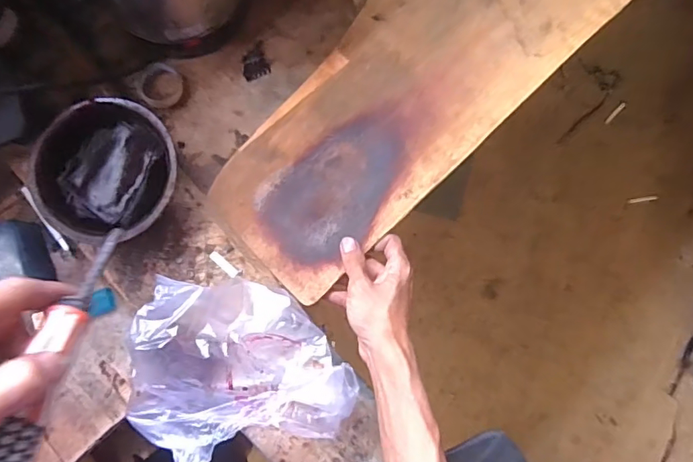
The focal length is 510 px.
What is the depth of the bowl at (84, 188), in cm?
51.9
